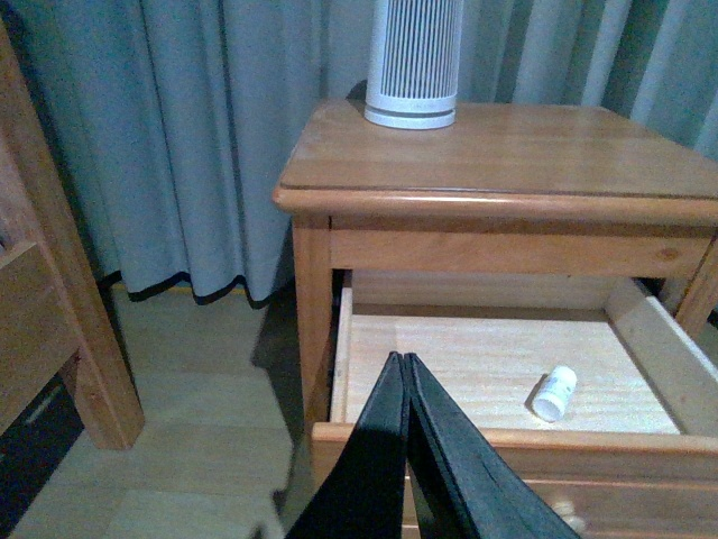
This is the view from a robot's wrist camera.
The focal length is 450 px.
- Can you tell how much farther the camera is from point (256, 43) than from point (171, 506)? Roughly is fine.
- roughly 10cm
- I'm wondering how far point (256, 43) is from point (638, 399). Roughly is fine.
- roughly 72cm
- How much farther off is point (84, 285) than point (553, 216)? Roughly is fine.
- roughly 15cm
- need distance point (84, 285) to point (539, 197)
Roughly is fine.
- roughly 54cm
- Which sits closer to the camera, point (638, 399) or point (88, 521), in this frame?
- point (638, 399)
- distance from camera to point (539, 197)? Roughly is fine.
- roughly 40cm
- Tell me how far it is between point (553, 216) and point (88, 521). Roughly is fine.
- roughly 68cm
